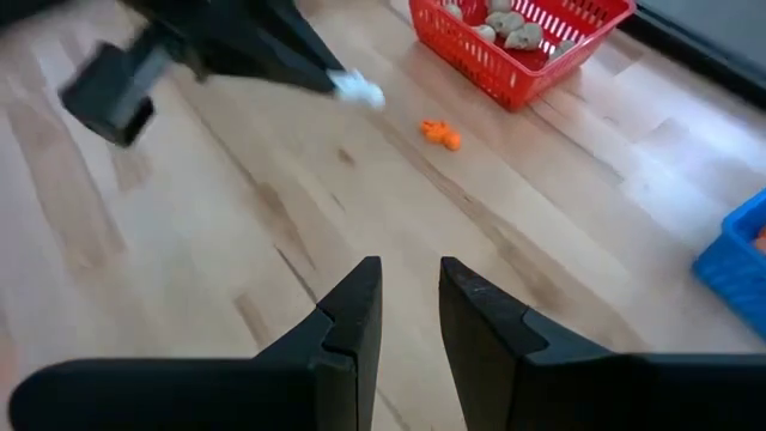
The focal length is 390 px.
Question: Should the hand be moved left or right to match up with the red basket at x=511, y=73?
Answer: Right

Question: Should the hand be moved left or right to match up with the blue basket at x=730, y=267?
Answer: Right

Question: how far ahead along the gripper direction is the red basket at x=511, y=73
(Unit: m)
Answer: 0.20 metres

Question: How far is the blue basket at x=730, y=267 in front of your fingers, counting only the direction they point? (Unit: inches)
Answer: 4 inches

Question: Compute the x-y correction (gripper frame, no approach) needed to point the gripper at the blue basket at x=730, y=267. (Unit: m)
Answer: Right 0.19 metres, down 0.05 metres

